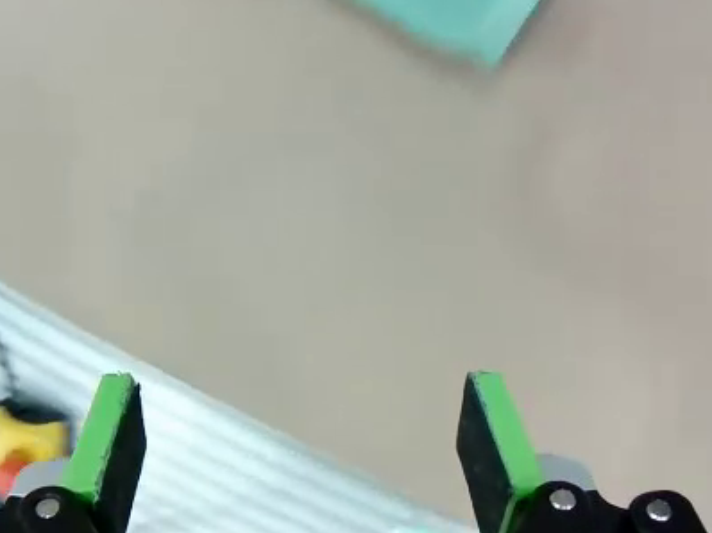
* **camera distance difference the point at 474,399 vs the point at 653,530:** 39 millimeters
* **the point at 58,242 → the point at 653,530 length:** 422 millimeters
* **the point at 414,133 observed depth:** 370 millimeters
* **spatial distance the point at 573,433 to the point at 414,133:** 229 millimeters
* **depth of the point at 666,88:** 343 millimeters
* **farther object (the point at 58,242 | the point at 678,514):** the point at 58,242
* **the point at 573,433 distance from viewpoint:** 420 millimeters
